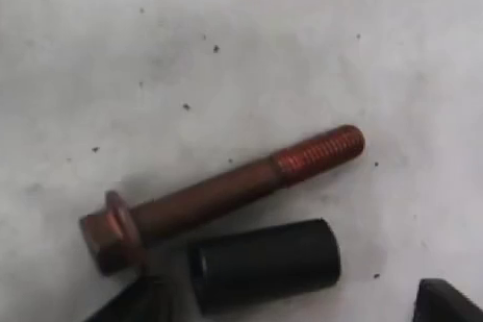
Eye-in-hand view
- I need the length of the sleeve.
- 3.7 cm.
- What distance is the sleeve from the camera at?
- 12.1 cm.
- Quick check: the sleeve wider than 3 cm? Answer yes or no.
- No.
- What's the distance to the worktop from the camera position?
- 16.6 cm.
